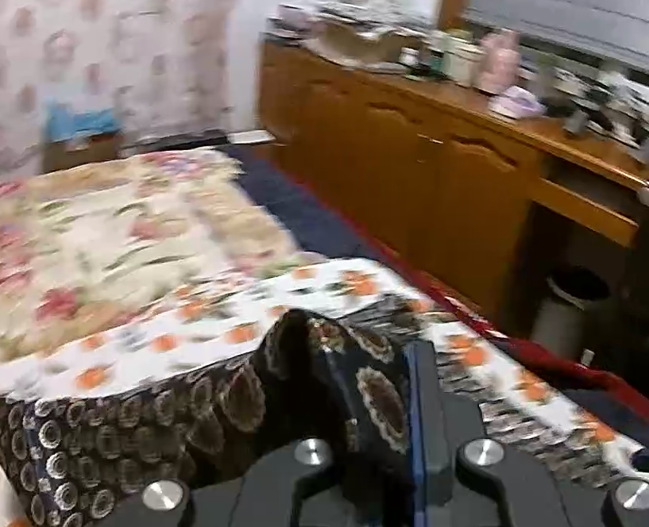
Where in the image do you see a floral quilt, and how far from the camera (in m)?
(33, 243), 1.006 m

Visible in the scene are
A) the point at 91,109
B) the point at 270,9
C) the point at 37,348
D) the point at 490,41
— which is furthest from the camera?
the point at 270,9

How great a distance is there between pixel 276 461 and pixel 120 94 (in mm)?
2148

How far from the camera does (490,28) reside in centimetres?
172.9

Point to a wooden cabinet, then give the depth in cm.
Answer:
(407, 148), 162.4 cm

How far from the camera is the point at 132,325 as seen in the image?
430 millimetres

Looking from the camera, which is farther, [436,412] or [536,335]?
[536,335]

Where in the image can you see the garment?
(327, 386)

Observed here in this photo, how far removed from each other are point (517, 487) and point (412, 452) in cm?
2.2

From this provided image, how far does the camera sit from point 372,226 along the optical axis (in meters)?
1.90

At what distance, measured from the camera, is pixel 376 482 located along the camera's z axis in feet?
0.26

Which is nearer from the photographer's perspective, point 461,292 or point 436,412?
point 436,412

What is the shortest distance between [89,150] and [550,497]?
1957 mm

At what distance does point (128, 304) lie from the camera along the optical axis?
0.86 metres

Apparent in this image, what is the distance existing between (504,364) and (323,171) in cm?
171.9

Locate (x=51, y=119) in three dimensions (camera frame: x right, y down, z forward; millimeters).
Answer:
(-1159, -562, 1736)

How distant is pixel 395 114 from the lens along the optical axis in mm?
1632

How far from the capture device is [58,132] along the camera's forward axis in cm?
172.1

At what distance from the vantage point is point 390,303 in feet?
1.61

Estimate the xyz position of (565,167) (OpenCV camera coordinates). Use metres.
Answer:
(0.678, -0.268, 1.239)
